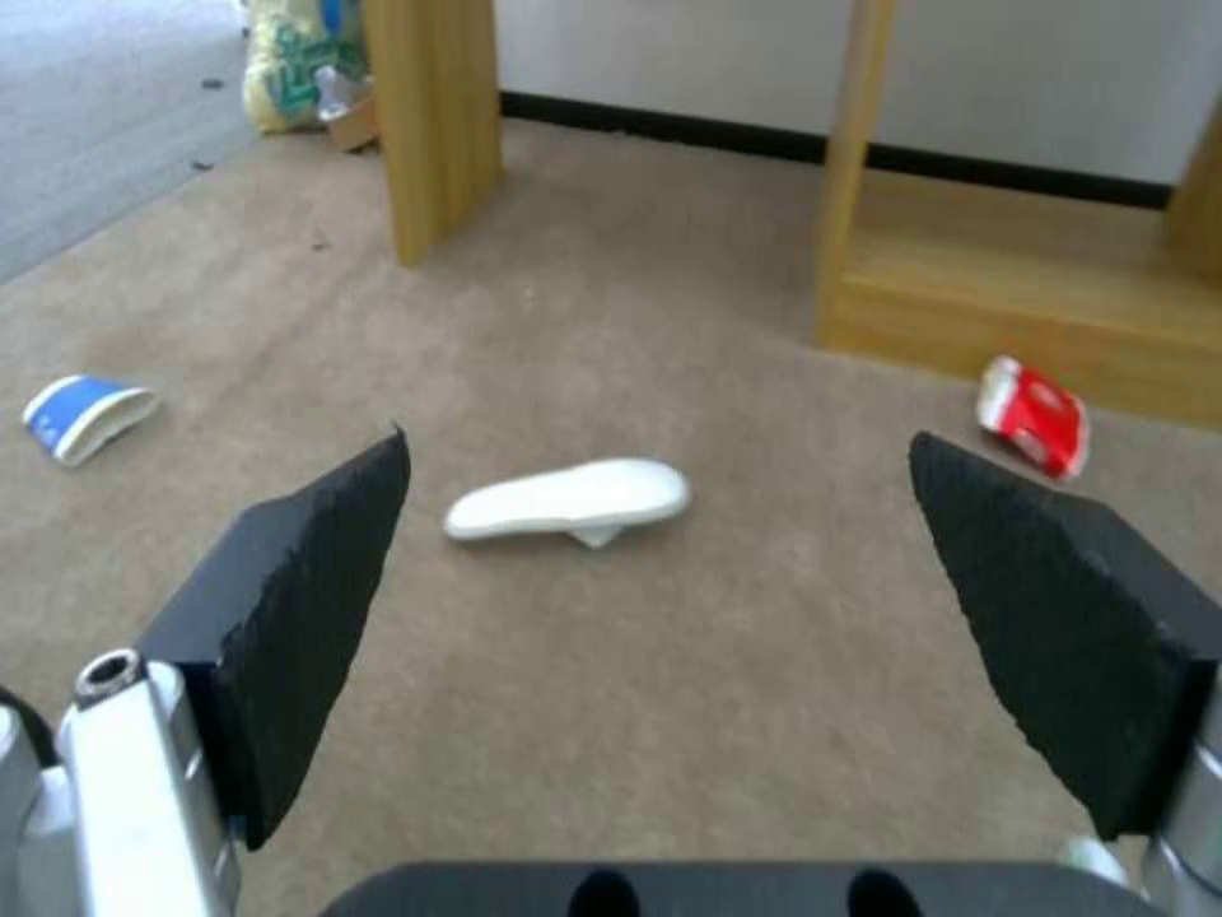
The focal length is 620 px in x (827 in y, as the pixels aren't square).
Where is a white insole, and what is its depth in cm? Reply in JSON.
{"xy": [568, 499], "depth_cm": 64.2}
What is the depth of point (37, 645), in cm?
56.1
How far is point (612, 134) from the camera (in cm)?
150.2
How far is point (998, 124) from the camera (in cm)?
128.8
